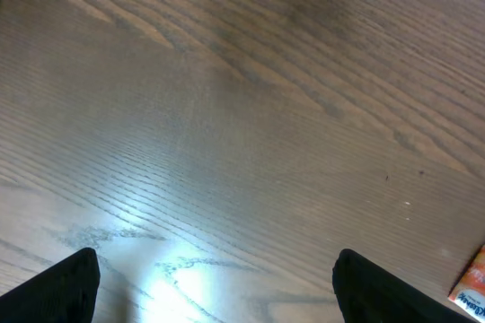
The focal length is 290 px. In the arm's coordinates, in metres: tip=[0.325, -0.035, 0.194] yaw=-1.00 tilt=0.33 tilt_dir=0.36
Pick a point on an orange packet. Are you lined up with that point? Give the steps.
Orange packet: pixel (474, 295)
Spot straight below the gripper: (199, 168)
Offset right in the picture ≈ 0.304 m
Offset up in the picture ≈ -0.139 m
Picture right, in the arm's axes = (cos(yaw), sin(yaw)) = (cos(-1.00), sin(-1.00)) = (0.540, -0.841)
Picture up, in the arm's axes = (-sin(yaw), cos(yaw)) = (0.841, 0.540)
Move = offset right × picture right + offset up × picture up = 0.304 × (0.540, -0.841) + (-0.139) × (0.841, 0.540) = (0.047, -0.331) m
New position = tip + move = (0.325, -0.035) + (0.047, -0.331) = (0.372, -0.366) m
Length of the move = √(0.047² + (-0.331)²) = 0.334 m
Lined up (within 0.02 m)? 0.334 ≥ 0.02, so no
